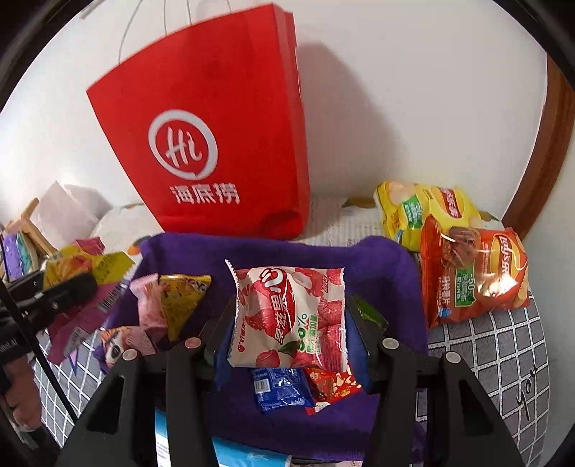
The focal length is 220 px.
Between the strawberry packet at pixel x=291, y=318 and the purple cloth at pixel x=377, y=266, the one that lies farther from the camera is the purple cloth.
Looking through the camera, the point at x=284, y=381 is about 15.9 cm away.
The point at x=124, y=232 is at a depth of 35.5 cm.
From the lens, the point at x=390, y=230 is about 25.6 cm away.
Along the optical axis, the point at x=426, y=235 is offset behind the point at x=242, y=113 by 6.1 cm.
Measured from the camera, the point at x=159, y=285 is 21.7 cm away.
